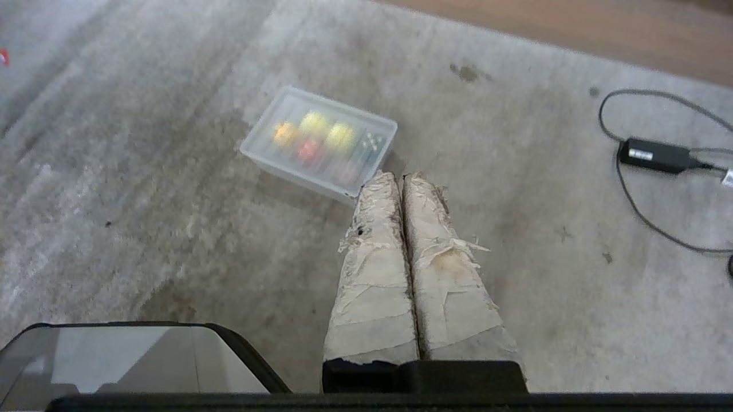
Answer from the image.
I need to know if the surface at (547, 109) is closer than 60 inches to the camera.
Yep

Say how far the surface at (547, 109) is from the surface at (36, 155). In inches, please. Roughly is fine. Just the number.
45

Which is the far one, the surface at (576, 36) or the surface at (88, 236)?
surface at (576, 36)

How far back from the lens is the surface at (315, 274) (inches)? Roughly is fine. Just the number.
27

the surface at (36, 155) vs the surface at (148, 298), which is further away
surface at (36, 155)

